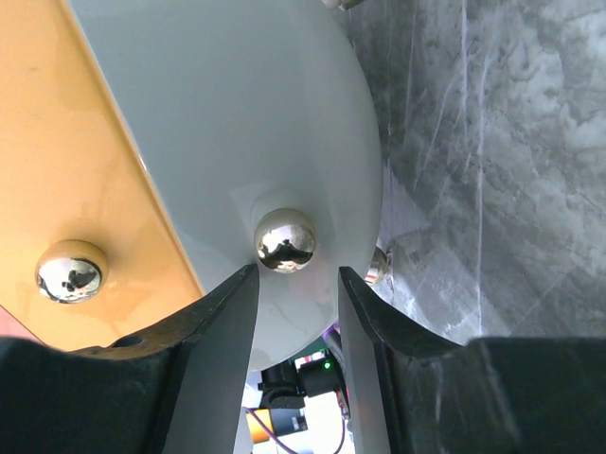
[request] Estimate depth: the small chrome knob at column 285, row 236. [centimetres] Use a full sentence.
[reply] The small chrome knob at column 285, row 236 sits 13.4 centimetres from the camera.
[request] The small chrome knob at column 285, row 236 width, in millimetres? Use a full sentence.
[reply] The small chrome knob at column 285, row 236 is roughly 22 millimetres across.
